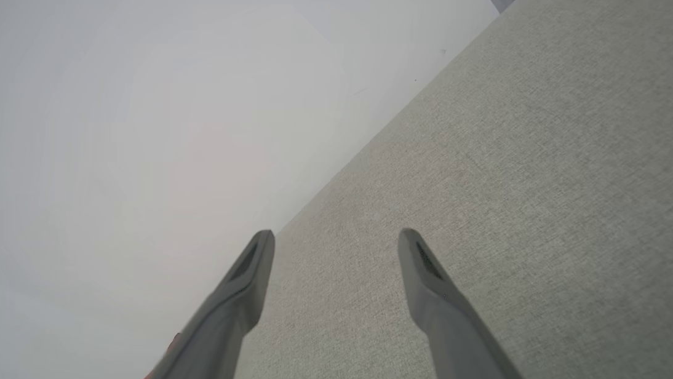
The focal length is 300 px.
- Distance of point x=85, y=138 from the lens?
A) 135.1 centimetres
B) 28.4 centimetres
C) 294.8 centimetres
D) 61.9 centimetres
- D) 61.9 centimetres
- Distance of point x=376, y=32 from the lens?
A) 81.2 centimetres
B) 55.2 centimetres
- B) 55.2 centimetres
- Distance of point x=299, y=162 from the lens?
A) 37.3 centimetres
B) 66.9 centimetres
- B) 66.9 centimetres
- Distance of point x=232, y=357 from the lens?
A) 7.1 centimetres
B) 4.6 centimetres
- A) 7.1 centimetres
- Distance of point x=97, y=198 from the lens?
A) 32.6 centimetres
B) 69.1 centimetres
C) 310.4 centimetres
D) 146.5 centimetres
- B) 69.1 centimetres
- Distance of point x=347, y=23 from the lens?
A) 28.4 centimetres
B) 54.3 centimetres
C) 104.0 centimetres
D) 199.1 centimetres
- B) 54.3 centimetres
